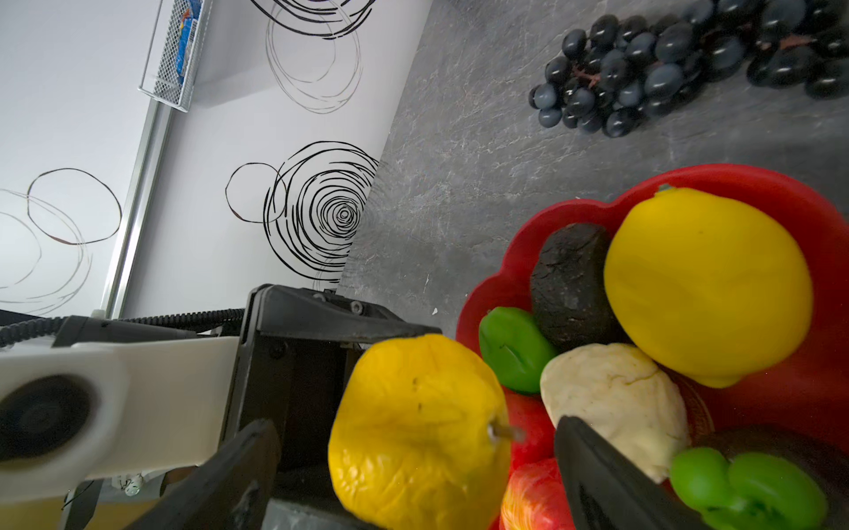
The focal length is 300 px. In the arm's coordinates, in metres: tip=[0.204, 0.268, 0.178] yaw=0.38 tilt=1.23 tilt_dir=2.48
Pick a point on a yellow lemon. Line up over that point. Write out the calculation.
Yellow lemon: at (709, 288)
Where the gripper would land: (643, 434)
Error right in the image ≈ 0.067 m
Error up in the image ≈ 0.049 m
Image right, in the arm's axes = (cos(yaw), sin(yaw)) = (cos(0.38), sin(0.38)) = (0.929, 0.371)
Image up, in the arm's axes = (-sin(yaw), cos(yaw)) = (-0.371, 0.929)
Move = error right · image right + error up · image up = 0.067 · (0.929, 0.371) + 0.049 · (-0.371, 0.929) = (0.044, 0.070) m
Goal = tip + move = (0.204, 0.268) + (0.044, 0.070) = (0.248, 0.338) m
Length of the move = √(0.044² + 0.070²) = 0.083 m
Lined up before the move (within 0.02 m)? 0.083 ≥ 0.02, so no
